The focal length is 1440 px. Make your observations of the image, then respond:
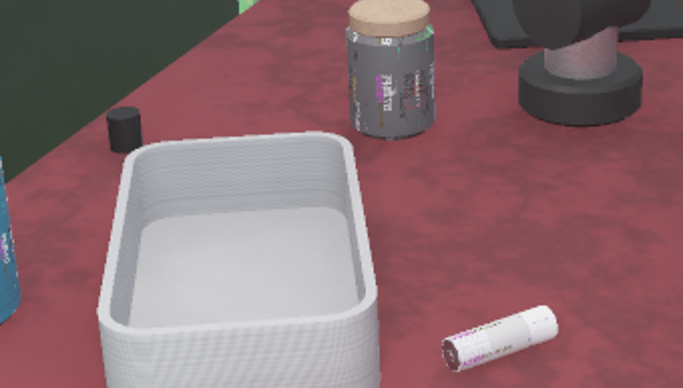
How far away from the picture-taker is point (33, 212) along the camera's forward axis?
107.1cm

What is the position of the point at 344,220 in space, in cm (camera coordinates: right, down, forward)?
(0.2, 1.9, 103.0)

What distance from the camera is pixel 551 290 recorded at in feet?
3.066

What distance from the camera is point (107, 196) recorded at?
42.91 inches

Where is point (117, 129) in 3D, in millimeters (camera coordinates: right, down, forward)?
(-179, -51, 1149)

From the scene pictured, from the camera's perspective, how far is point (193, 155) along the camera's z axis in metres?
1.028

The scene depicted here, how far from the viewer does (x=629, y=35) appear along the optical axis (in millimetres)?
1335

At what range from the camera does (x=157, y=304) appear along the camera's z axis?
36.83 inches

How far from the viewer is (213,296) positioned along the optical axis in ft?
3.089

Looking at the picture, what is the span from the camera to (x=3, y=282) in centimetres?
91.2

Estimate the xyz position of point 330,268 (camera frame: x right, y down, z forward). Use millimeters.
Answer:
(-7, 50, 968)

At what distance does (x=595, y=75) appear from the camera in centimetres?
116.5
